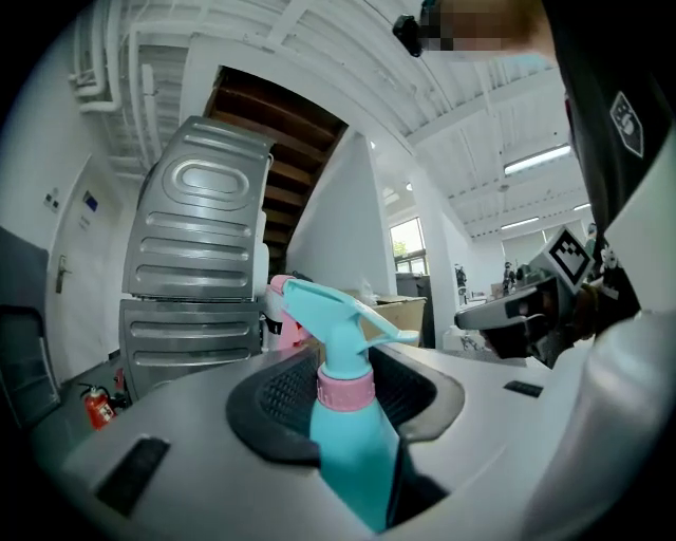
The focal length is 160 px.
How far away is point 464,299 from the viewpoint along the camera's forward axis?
2557 mm

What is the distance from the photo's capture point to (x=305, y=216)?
1.986 meters

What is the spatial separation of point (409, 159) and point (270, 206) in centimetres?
168.5

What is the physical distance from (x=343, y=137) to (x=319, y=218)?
0.896 metres

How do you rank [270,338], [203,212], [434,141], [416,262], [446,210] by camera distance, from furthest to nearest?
1. [416,262]
2. [446,210]
3. [434,141]
4. [270,338]
5. [203,212]

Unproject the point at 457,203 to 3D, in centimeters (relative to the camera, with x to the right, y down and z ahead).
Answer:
(236.6, -130.5, 264.7)

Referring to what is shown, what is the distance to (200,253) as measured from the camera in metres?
0.439

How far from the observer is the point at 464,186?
90.72 inches

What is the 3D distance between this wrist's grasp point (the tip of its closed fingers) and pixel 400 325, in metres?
0.611

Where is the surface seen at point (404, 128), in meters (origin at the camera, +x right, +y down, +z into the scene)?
(0.719, -1.576, 1.378)

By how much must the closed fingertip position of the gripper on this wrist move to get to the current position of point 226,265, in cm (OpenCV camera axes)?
(-41.0, -6.2, 38.5)

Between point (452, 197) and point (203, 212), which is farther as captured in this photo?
point (452, 197)

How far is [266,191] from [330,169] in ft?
2.367

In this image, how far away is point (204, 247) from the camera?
45.0 centimetres

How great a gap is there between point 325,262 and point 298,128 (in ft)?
4.353

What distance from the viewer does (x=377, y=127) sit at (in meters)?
1.173

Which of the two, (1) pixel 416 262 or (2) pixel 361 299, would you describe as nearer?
(2) pixel 361 299

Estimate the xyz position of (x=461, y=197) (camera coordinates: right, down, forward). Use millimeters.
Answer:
(2409, -1421, 2573)

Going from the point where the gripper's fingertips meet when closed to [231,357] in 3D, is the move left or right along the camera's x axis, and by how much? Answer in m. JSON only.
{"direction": "left", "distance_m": 0.384}

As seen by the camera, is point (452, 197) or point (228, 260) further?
point (452, 197)

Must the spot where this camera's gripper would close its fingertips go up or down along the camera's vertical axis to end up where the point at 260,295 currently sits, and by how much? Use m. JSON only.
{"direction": "down", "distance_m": 0.060}

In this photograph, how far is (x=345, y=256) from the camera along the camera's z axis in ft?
4.441

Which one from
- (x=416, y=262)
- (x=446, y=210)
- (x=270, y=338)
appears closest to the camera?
(x=270, y=338)

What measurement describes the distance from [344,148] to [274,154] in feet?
2.399

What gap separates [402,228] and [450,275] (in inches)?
102.66

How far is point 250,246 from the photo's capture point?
562mm

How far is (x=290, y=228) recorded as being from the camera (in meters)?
1.918
